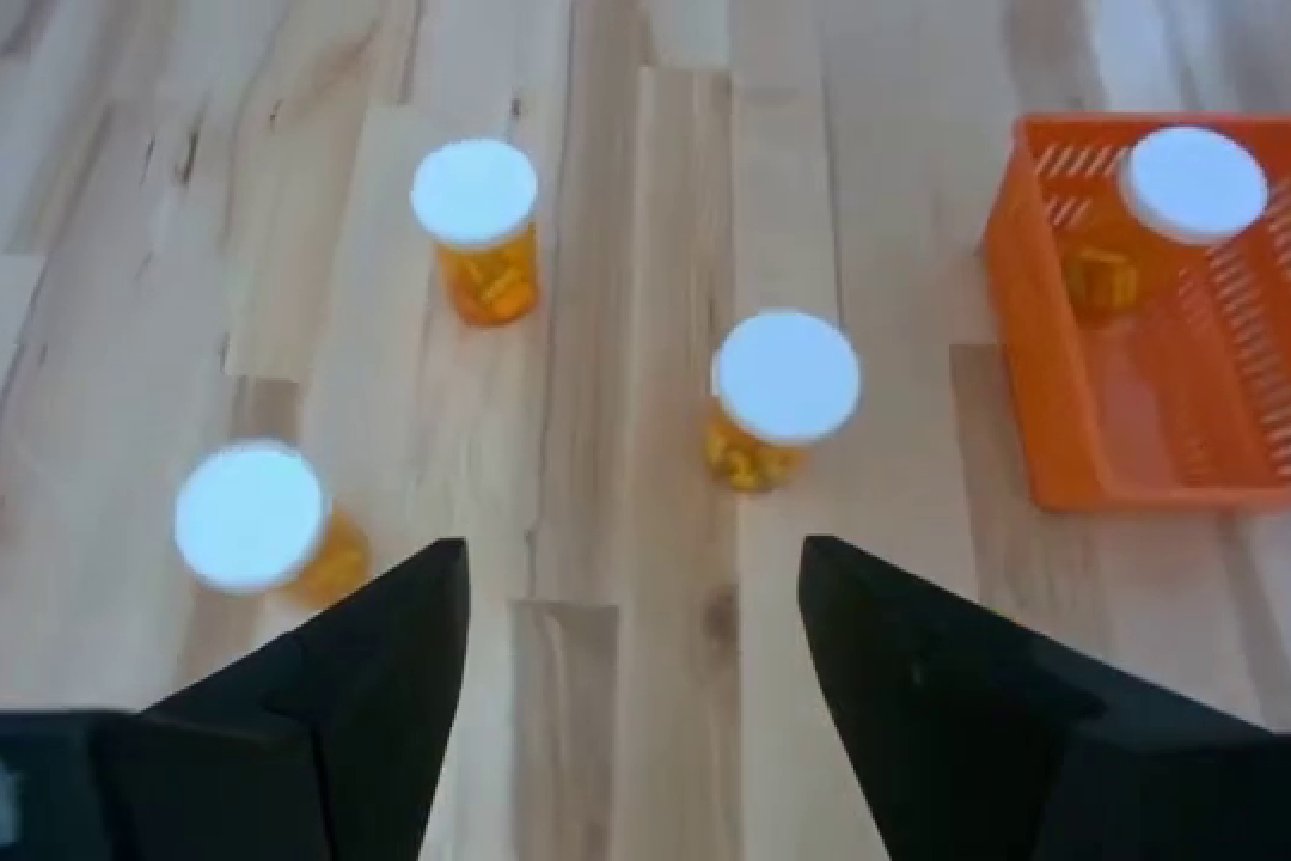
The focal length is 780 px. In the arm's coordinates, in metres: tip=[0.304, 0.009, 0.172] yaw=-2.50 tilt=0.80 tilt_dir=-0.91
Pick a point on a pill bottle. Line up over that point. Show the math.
Pill bottle: pixel (474, 180)
Spot straight below the gripper: (614, 713)
Offset right in the picture ≈ -0.048 m
Offset up in the picture ≈ 0.170 m
Picture right, in the arm's axes = (cos(yaw), sin(yaw)) = (cos(-2.50), sin(-2.50)) = (-0.801, -0.598)
Picture up, in the arm's axes = (-sin(yaw), cos(yaw)) = (0.598, -0.801)
Move = offset right × picture right + offset up × picture up = -0.048 × (-0.801, -0.598) + 0.170 × (0.598, -0.801) = (0.140, -0.107) m
New position = tip + move = (0.304, 0.009) + (0.140, -0.107) = (0.444, -0.098) m
Distance to move = √(0.140² + (-0.107)²) = 0.176 m
Lined up before the move (within 0.02 m)? 0.176 ≥ 0.02, so no
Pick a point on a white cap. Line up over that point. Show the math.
White cap: pixel (787, 362)
Spot straight below the gripper: (614, 713)
Offset right in the picture ≈ 0.055 m
Offset up in the picture ≈ 0.097 m
Picture right, in the arm's axes = (cos(yaw), sin(yaw)) = (cos(-2.50), sin(-2.50)) = (-0.801, -0.598)
Picture up, in the arm's axes = (-sin(yaw), cos(yaw)) = (0.598, -0.801)
Move = offset right × picture right + offset up × picture up = 0.055 × (-0.801, -0.598) + 0.097 × (0.598, -0.801) = (0.014, -0.111) m
New position = tip + move = (0.304, 0.009) + (0.014, -0.111) = (0.318, -0.102) m
Distance to move = √(0.014² + (-0.111)²) = 0.112 m
Lined up before the move (within 0.02 m)? 0.112 ≥ 0.02, so no
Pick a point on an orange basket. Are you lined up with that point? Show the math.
Orange basket: pixel (1175, 402)
Spot straight below the gripper: (614, 713)
Offset right in the picture ≈ 0.226 m
Offset up in the picture ≈ 0.115 m
Picture right, in the arm's axes = (cos(yaw), sin(yaw)) = (cos(-2.50), sin(-2.50)) = (-0.801, -0.598)
Picture up, in the arm's axes = (-sin(yaw), cos(yaw)) = (0.598, -0.801)
Move = offset right × picture right + offset up × picture up = 0.226 × (-0.801, -0.598) + 0.115 × (0.598, -0.801) = (-0.112, -0.227) m
New position = tip + move = (0.304, 0.009) + (-0.112, -0.227) = (0.192, -0.218) m
Distance to move = √((-0.112)² + (-0.227)²) = 0.253 m
Lined up (within 0.02 m)? 0.253 ≥ 0.02, so no
